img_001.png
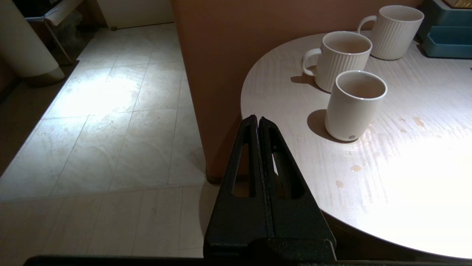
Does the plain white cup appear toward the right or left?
right
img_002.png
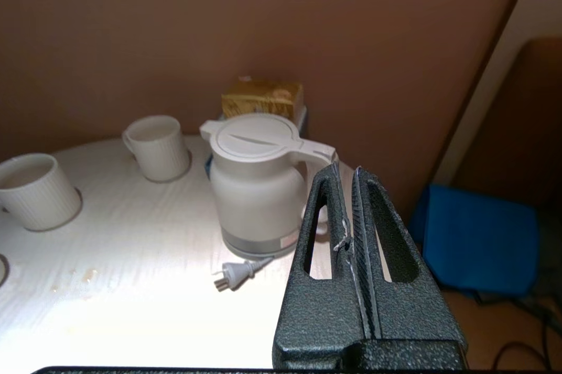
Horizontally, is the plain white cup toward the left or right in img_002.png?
left
